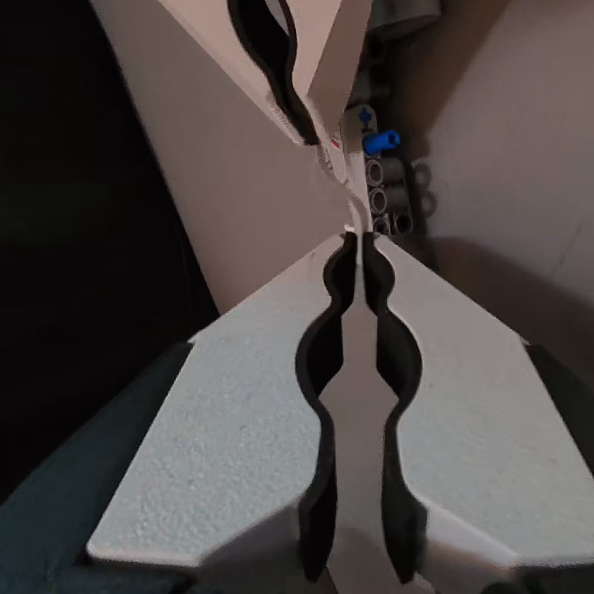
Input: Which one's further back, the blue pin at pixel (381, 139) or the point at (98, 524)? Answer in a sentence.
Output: Comparing the point at (98, 524) and the blue pin at pixel (381, 139), the more distant object is the blue pin at pixel (381, 139).
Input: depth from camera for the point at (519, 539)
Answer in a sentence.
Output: Measured from the camera, the point at (519, 539) is 2.5 inches away.
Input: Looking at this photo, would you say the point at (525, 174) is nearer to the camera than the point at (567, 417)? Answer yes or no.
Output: no
